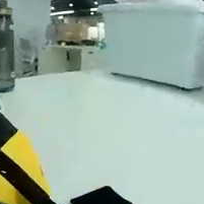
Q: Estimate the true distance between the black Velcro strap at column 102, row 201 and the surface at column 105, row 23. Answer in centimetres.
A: I get 75.6 centimetres.
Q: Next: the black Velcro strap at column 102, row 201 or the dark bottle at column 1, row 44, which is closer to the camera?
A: The black Velcro strap.
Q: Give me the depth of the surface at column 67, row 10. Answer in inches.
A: It's about 213.9 inches away.
